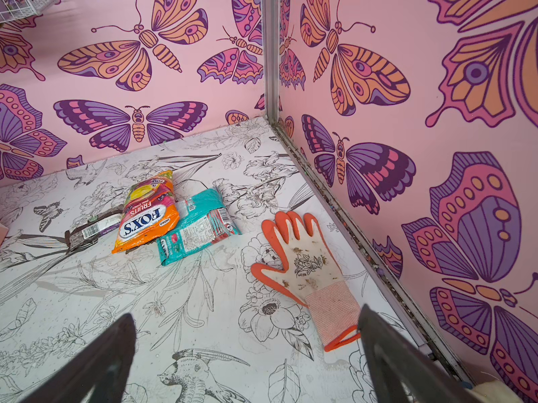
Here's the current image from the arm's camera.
### If this shot were displayed mirrored, like a selfie preview, is the teal packet @ (x=206, y=225) on the left or right of the orange glove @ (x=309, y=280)?
Right.

### From the camera's view, is it untrue that the orange glove is not to the right of the teal packet @ (x=206, y=225)?
Yes.

